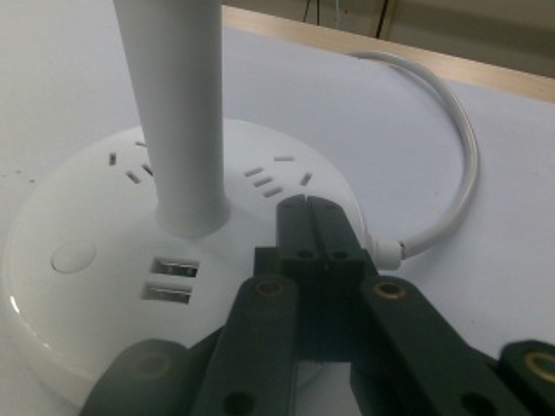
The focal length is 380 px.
Locate the round button with one point. Answer: (73, 257)
I'd like the distance from the camera to point (424, 236). Answer: Roughly 141 mm.
Point to the stem, then give the depth in mm. Answer: (172, 111), 90 mm
Determine whether point (136, 144) is located at a distance greater than 300 mm from the camera. True or false? Answer: False
